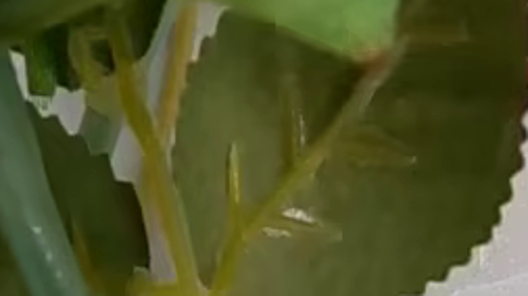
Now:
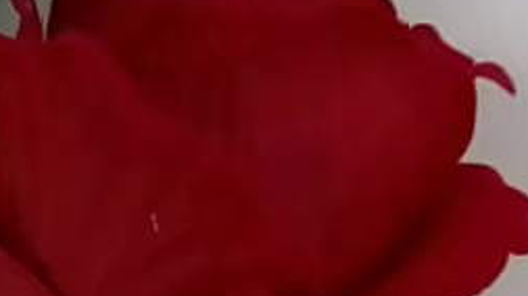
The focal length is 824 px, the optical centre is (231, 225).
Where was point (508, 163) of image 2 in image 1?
out of view
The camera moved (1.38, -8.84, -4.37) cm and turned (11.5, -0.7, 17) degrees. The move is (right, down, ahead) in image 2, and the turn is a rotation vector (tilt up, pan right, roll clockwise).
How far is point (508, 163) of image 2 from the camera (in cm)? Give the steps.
Same point in image 1: out of view, so can't triangulate
Depth by eye ≈ 14.4 cm
